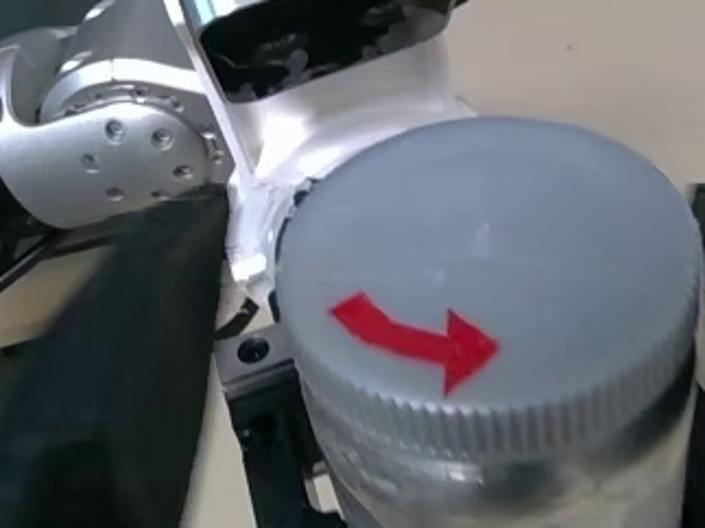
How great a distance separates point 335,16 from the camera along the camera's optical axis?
16.6 centimetres

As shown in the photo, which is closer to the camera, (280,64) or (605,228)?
(605,228)

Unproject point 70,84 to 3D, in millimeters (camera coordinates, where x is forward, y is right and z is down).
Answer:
(240, -79, -51)

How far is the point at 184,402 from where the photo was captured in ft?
0.33

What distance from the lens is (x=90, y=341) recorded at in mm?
91

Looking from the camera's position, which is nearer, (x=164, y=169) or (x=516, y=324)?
(x=516, y=324)

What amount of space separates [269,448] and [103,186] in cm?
12.2

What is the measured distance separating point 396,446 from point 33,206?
191mm

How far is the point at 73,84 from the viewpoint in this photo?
240 mm

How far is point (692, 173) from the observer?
40.9 centimetres

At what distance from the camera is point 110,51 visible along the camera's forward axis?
0.778ft

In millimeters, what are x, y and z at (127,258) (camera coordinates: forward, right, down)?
(104, -27, -1)

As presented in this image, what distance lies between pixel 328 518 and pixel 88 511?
7.6 centimetres

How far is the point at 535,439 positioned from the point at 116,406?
0.04 m

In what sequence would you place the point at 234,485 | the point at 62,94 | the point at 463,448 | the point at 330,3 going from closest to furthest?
1. the point at 463,448
2. the point at 330,3
3. the point at 62,94
4. the point at 234,485

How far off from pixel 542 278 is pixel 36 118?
0.623ft

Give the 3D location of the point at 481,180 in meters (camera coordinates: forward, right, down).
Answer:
(0.117, 0.018, -0.012)

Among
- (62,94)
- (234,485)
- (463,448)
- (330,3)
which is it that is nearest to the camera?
(463,448)

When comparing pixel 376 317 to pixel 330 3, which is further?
pixel 330 3

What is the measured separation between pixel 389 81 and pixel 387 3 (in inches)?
1.21

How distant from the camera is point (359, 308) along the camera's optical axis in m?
0.11

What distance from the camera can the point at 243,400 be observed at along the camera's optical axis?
0.545ft

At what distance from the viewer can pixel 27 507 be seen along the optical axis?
0.247ft
